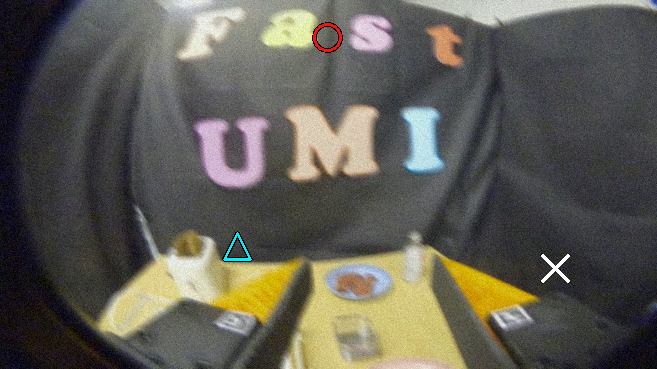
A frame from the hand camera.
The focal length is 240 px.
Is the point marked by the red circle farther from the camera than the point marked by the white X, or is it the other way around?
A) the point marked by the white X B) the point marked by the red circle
B) the point marked by the red circle
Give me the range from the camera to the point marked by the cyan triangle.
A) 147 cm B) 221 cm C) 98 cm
C) 98 cm
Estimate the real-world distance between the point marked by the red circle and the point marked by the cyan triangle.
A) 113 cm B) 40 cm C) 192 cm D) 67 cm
A) 113 cm
